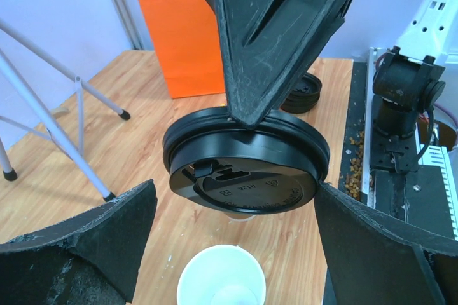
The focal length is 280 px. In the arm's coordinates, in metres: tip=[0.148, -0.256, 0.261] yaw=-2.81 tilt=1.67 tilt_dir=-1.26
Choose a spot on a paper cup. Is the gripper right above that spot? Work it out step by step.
Paper cup: pixel (222, 276)
Going straight down, the gripper lands at: (235, 187)
Offset right in the picture ≈ -0.051 m
Offset up in the picture ≈ 0.034 m (as if seen from straight overhead; perspective puts the point's pixel below the landing spot)
Picture right, in the arm's axes = (cos(yaw), sin(yaw)) = (cos(-2.81), sin(-2.81)) = (-0.946, -0.326)
Picture up, in the arm's axes = (-sin(yaw), cos(yaw)) = (0.326, -0.946)
Move = offset right × picture right + offset up × picture up = -0.051 × (-0.946, -0.326) + 0.034 × (0.326, -0.946) = (0.059, -0.016) m
New position = tip + move = (0.148, -0.256) + (0.059, -0.016) = (0.207, -0.272) m
Distance to move = √(0.059² + (-0.016)²) = 0.061 m
Lined up (within 0.02 m)? 0.061 ≥ 0.02, so no
